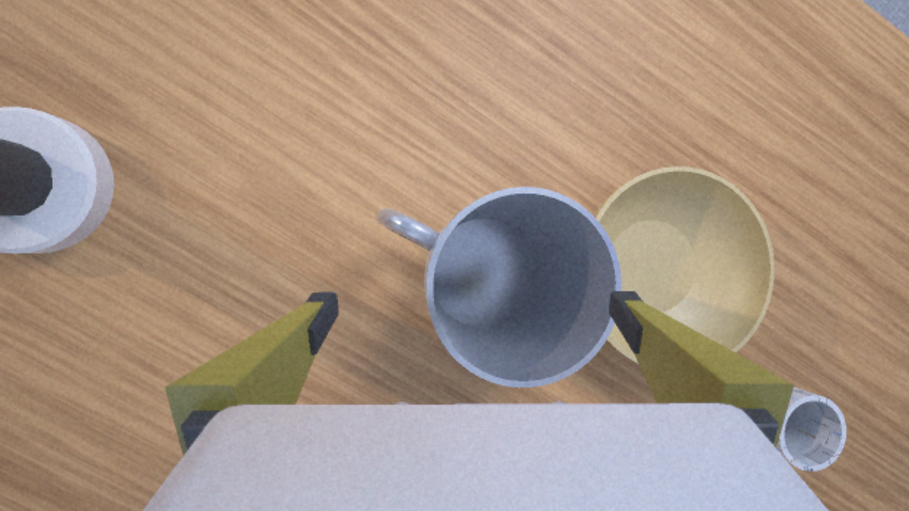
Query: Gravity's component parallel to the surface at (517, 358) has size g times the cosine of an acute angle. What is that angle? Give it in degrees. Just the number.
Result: 2
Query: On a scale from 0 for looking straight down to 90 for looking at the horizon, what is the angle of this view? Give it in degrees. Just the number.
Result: 6
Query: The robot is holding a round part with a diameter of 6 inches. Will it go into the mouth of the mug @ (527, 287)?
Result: nope
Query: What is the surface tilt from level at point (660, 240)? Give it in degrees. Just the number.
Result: 0
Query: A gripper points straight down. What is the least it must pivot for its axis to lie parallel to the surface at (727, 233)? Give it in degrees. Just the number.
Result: 45
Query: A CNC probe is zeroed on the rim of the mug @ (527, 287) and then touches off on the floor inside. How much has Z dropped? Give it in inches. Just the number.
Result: 4
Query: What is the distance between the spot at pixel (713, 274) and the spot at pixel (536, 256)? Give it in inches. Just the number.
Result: 5
